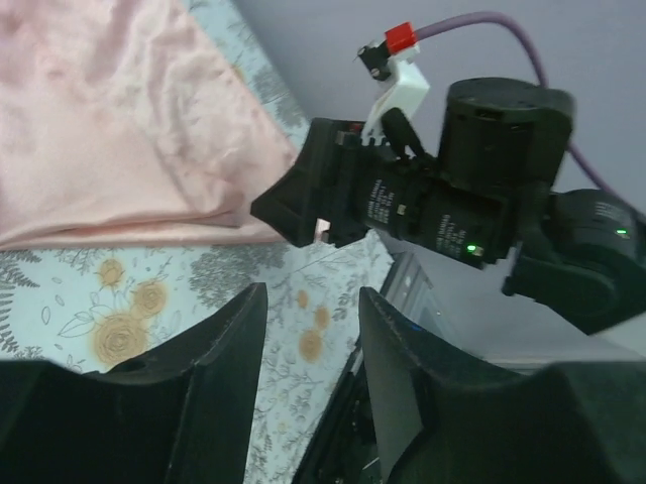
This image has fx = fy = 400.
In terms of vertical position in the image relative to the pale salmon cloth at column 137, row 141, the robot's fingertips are further down.
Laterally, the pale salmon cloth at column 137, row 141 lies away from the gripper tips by 6 in left.
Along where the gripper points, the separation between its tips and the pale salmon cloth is 9 in.
